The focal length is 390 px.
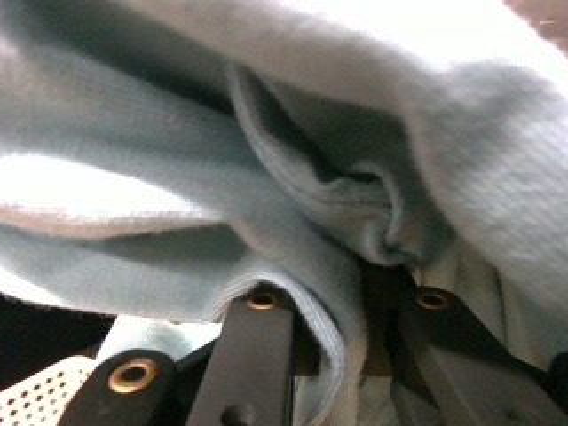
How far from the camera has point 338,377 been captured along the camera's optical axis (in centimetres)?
7.6

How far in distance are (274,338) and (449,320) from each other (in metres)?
0.031

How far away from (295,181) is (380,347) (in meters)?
0.040

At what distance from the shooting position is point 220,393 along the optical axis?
5.2cm

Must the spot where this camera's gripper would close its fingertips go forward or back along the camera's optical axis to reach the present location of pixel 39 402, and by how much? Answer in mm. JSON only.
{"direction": "forward", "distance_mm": 384}

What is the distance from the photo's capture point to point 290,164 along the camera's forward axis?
2.76 inches

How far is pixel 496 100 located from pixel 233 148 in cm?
4.5

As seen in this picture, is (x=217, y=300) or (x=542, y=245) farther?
(x=217, y=300)

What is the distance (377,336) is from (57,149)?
0.071 metres

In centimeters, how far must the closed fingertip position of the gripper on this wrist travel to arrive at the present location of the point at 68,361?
55.0

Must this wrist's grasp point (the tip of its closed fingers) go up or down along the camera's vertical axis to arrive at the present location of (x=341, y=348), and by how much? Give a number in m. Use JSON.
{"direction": "down", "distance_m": 0.018}

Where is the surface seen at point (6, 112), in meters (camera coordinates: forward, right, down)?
(0.068, -0.049, -0.018)

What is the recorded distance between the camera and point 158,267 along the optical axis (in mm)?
75

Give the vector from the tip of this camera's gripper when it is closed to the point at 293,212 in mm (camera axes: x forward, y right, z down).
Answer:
(-39, -9, -9)

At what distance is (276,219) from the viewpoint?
0.234ft

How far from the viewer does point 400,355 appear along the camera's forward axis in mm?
75

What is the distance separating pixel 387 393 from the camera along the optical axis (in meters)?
0.081

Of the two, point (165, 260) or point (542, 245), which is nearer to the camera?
point (542, 245)

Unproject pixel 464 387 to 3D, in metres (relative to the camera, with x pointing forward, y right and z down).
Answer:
(0.053, 0.025, 0.024)

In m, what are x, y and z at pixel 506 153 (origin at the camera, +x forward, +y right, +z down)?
(0.052, 0.030, -0.008)

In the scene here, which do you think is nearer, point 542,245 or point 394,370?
point 542,245

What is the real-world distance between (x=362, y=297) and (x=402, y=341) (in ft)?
0.038

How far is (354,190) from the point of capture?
7.2cm

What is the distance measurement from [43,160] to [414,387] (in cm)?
8.0

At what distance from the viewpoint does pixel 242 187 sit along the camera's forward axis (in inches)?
2.80
